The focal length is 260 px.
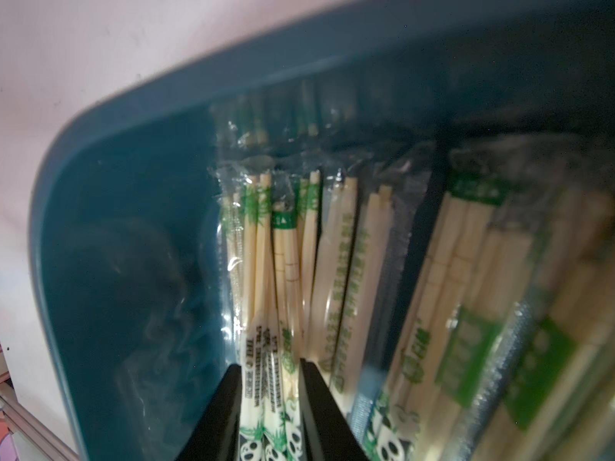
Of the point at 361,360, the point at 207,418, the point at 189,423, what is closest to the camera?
the point at 207,418

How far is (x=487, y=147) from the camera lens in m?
0.073

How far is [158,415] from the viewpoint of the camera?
106 mm

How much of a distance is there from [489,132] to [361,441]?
10.7 cm

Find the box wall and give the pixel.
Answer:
(117, 240)

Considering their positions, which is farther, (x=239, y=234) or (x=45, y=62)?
(x=45, y=62)

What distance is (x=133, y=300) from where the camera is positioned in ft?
0.306

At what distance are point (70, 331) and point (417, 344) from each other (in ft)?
0.366

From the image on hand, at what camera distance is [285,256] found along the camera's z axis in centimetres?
9.9

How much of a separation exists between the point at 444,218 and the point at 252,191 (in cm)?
6.4

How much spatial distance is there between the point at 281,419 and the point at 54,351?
0.290ft

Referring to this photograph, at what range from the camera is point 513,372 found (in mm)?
76

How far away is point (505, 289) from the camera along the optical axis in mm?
72

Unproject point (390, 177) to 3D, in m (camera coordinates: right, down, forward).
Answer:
(0.025, -0.016, 0.085)

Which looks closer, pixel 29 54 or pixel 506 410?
pixel 506 410

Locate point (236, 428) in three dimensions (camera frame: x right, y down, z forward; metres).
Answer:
(-0.018, 0.046, 0.063)

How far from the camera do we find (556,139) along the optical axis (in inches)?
2.68

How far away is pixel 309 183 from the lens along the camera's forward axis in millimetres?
93
